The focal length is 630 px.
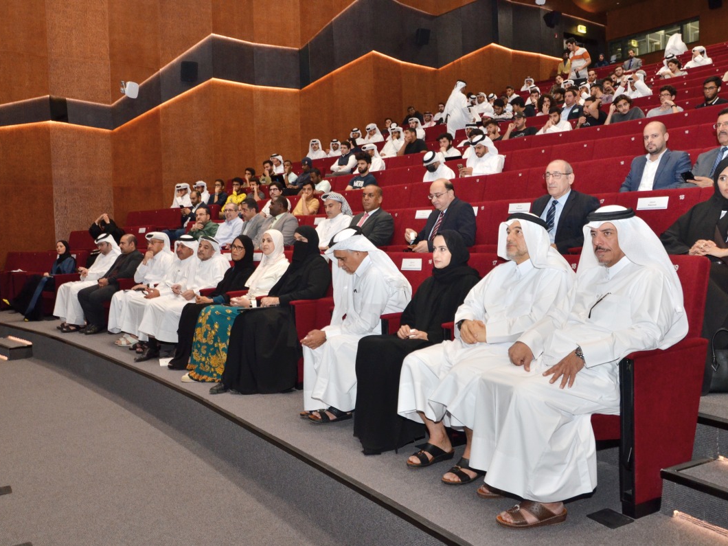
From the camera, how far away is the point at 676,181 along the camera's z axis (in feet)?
12.3

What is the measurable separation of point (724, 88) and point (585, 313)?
5.46 m

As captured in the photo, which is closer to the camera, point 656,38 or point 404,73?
point 404,73

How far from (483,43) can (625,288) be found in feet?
43.1

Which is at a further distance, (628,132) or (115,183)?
(115,183)

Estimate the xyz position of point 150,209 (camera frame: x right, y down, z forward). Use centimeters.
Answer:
(-351, -103, 1016)

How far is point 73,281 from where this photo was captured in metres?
6.87

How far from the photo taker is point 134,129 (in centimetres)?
1046

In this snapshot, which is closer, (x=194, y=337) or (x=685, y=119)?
(x=194, y=337)

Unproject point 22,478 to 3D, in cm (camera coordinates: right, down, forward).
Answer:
(-166, 100, 299)

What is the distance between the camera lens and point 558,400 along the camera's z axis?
199 cm

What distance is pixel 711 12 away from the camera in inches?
646

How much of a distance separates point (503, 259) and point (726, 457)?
1.30 metres

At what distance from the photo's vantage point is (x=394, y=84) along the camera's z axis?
12021mm

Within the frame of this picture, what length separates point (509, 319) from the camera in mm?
2545

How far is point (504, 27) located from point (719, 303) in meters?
13.5

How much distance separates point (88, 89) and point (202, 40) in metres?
2.05

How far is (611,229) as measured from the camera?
226 centimetres

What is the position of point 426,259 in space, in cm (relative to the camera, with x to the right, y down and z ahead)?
(34, -7, 343)

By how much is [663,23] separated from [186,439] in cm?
1850

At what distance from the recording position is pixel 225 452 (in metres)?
3.17

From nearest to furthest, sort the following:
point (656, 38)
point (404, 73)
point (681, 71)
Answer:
1. point (681, 71)
2. point (404, 73)
3. point (656, 38)

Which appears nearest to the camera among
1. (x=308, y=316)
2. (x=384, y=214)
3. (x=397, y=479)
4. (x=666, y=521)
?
(x=666, y=521)
